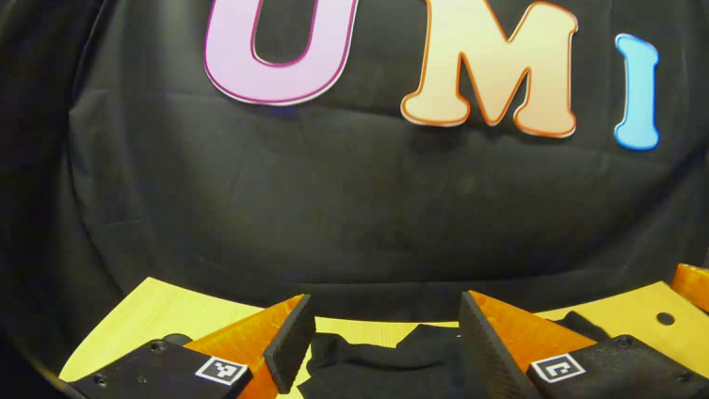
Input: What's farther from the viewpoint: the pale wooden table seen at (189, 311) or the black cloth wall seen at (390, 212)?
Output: The black cloth wall.
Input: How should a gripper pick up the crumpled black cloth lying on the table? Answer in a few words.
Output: Pinch a raised fold, then lift gently.
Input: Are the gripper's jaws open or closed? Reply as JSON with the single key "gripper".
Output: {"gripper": "open"}
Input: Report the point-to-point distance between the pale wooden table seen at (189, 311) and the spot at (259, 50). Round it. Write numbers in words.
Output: Forty-eight centimetres.
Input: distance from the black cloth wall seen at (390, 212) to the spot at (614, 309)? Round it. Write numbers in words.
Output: Forty-nine centimetres.
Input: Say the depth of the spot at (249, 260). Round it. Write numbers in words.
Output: Fifty-four centimetres.
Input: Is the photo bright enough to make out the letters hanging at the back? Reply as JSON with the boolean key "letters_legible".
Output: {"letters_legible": true}
